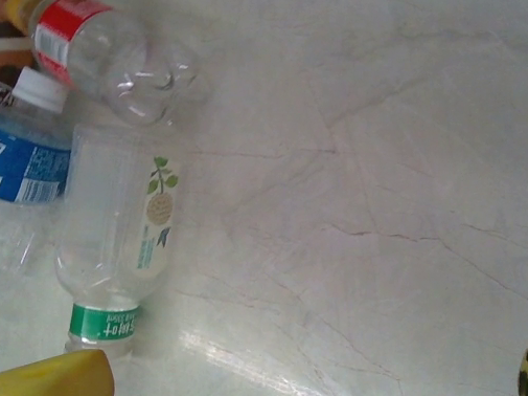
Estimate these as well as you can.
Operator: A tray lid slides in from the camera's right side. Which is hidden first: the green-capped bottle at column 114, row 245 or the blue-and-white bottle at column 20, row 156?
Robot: The green-capped bottle
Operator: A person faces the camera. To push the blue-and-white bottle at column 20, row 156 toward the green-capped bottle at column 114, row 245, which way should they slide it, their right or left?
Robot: Left
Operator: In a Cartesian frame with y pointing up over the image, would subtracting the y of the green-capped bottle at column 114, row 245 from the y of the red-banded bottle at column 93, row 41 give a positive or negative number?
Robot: Positive
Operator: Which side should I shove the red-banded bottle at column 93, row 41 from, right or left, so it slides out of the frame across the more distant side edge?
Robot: Left
